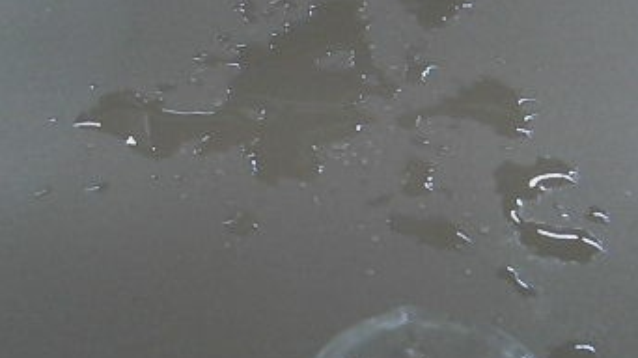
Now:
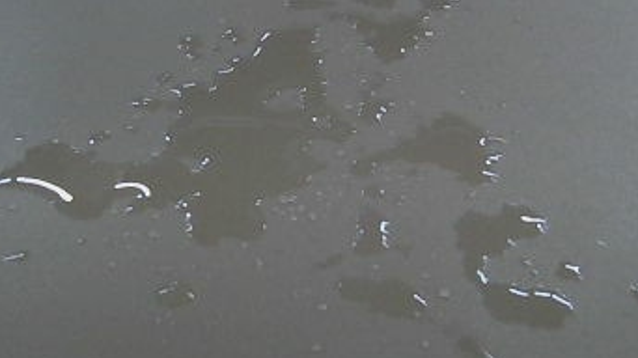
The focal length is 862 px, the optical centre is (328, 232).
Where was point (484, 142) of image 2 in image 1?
[519, 103]
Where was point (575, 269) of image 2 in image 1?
[602, 214]
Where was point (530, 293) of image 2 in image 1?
[562, 233]
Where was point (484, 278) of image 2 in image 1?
[518, 219]
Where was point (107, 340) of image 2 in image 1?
[182, 260]
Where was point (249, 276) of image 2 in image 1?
[307, 211]
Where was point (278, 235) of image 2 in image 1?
[333, 177]
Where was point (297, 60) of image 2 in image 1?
[346, 26]
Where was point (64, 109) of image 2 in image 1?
[132, 62]
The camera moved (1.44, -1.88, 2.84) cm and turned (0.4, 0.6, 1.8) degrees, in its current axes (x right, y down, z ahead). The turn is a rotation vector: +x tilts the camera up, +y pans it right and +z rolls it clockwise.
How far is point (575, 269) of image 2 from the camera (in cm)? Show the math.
Same point in image 1: (602, 214)
Lens distortion: small
With the camera's turn undone = (602, 214) rotated by (-0.4, -0.6, -1.8) degrees = (591, 212)
Parallax in y = 212 − 269 = -57 px
Pixels from centre = 212 − 232 = -20 px
Depth = (focal length × move down − pixels from centre × move ahead) / parallax = (862 × (-1.88) − (-20) × 2.84) / (-57) = (-1620.56 − (-56.8)) / (-57) = -1563.76 / (-57) = 27.4 cm
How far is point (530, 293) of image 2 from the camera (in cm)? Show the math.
Same point in image 1: (562, 233)
Lens distortion: small
With the camera's turn undone = (562, 233) rotated by (-0.4, -0.6, -1.8) degrees = (552, 232)
Parallax in y = 232 − 293 = -61 px
Pixels from centre = 232 − 232 = 0 px
Depth = (focal length × move down − pixels from centre × move ahead) / parallax = (862 × (-1.88) − 0 × 2.84) / (-61) = (-1620.56 − 0) / (-61) = -1620.56 / (-61) = 26.6 cm
